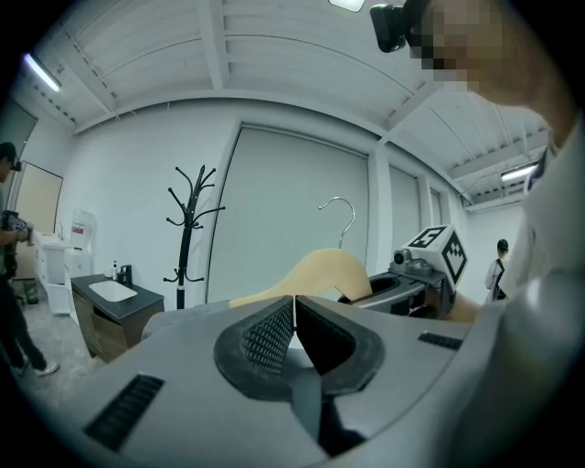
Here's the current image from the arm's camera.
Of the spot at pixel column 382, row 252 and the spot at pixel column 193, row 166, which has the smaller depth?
the spot at pixel column 193, row 166

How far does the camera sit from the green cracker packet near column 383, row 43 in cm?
not in this picture

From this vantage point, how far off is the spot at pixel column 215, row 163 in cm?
102 centimetres

